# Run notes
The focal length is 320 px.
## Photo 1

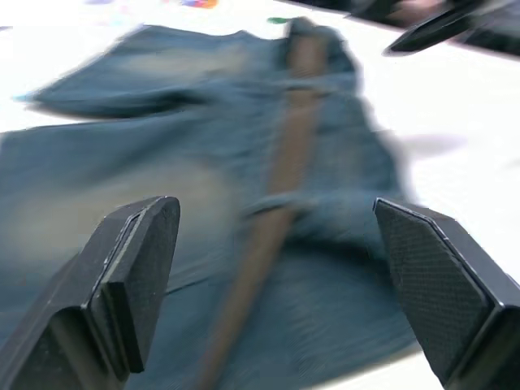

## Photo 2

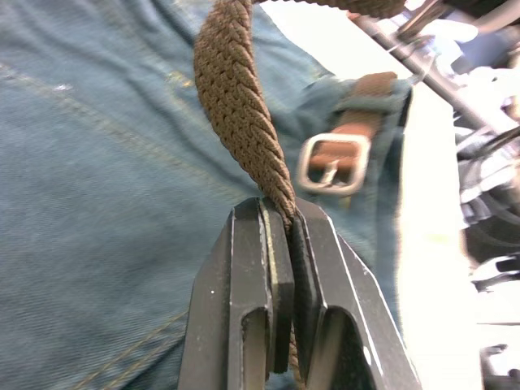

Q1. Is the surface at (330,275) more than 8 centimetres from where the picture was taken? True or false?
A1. False.

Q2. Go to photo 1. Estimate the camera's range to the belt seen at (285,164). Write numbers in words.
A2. Twenty-nine centimetres.

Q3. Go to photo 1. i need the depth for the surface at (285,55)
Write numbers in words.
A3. Forty-three centimetres.

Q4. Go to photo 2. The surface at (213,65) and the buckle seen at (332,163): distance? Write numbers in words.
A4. Sixteen centimetres.

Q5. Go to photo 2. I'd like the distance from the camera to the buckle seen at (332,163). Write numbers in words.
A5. Twenty-two centimetres.

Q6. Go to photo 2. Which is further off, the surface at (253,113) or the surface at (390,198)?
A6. The surface at (390,198).

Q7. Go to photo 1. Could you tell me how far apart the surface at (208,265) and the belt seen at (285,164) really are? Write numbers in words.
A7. Twelve centimetres.

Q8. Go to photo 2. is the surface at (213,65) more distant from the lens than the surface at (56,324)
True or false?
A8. False.

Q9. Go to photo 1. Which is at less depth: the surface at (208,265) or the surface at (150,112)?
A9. The surface at (208,265).

